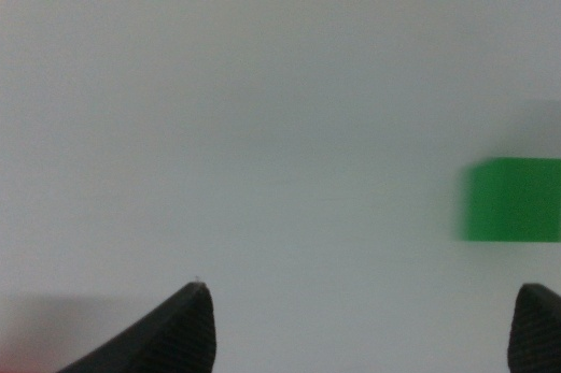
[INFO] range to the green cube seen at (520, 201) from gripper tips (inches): 7.7
